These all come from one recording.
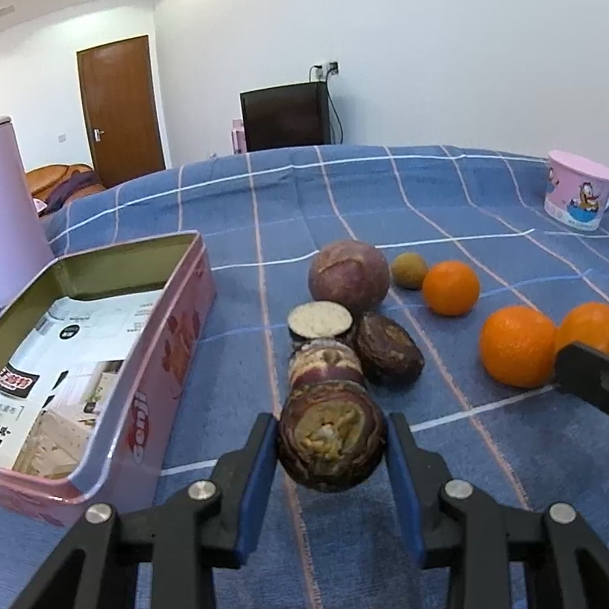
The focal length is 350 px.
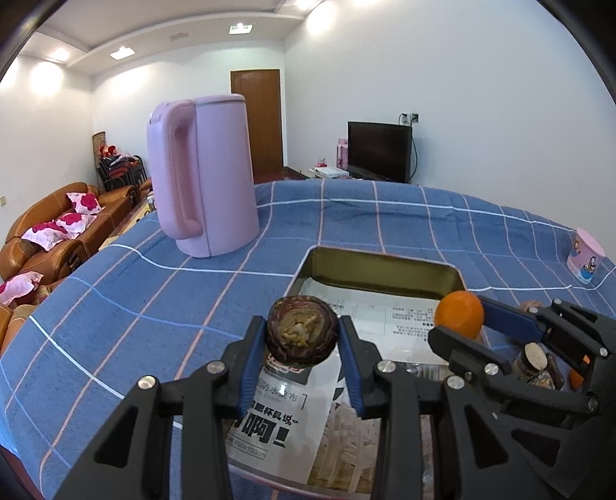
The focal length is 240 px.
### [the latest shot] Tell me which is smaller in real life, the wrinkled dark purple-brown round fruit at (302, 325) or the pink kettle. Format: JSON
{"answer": "wrinkled dark purple-brown round fruit"}

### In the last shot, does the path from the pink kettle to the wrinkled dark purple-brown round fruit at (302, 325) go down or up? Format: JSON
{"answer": "down"}

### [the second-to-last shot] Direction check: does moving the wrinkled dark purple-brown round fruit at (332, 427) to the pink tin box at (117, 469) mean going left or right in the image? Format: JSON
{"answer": "left"}

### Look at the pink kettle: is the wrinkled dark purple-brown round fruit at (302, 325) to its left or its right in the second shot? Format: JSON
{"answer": "right"}

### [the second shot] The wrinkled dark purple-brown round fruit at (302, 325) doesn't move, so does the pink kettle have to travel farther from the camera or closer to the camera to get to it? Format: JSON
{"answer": "closer"}

